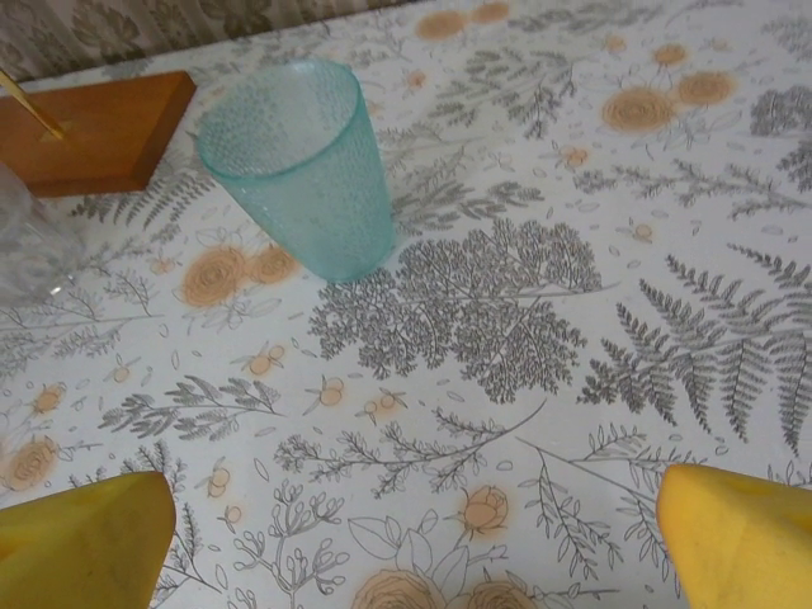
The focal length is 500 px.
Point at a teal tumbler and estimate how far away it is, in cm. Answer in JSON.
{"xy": [302, 165], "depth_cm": 19.5}
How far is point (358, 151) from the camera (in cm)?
21.3
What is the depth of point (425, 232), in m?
0.292
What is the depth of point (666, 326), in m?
0.231
